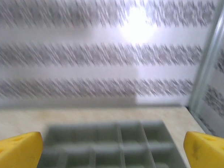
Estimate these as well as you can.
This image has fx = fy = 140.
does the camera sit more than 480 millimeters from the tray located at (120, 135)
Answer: no
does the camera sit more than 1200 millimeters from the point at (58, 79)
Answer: no
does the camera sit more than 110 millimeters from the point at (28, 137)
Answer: no
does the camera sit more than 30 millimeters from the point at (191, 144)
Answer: yes
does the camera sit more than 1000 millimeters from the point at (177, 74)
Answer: no
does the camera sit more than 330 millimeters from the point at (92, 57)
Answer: yes
